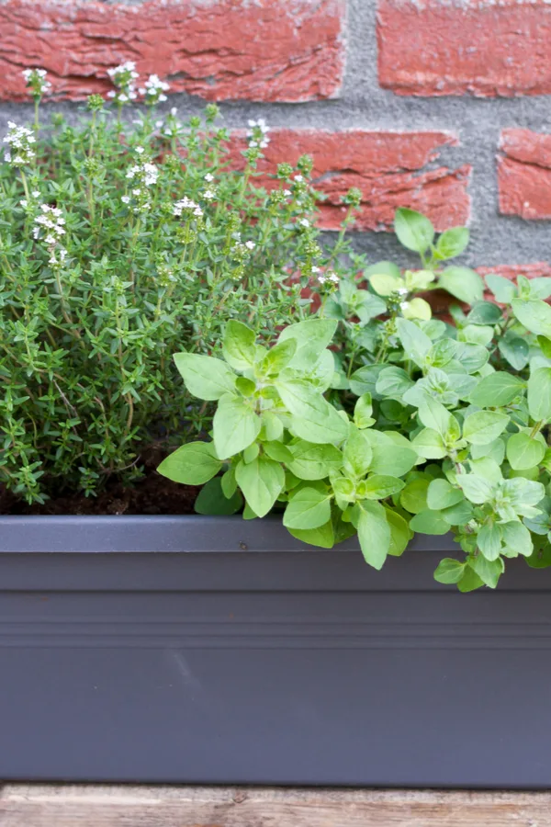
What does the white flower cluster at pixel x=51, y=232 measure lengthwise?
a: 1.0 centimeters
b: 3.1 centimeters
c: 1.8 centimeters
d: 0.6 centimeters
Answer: b
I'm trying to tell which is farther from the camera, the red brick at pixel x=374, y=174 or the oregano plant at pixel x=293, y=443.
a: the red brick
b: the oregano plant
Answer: a
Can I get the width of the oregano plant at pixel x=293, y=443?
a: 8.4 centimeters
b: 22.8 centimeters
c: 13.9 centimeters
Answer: c
